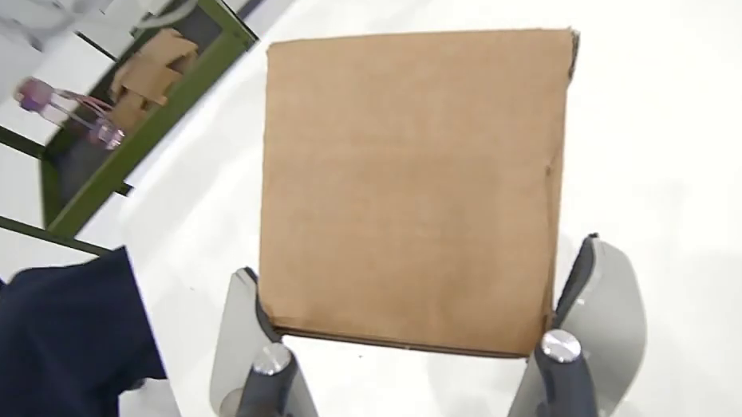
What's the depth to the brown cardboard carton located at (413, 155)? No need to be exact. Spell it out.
Nine centimetres.

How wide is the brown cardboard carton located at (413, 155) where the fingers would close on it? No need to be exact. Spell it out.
Eight centimetres.

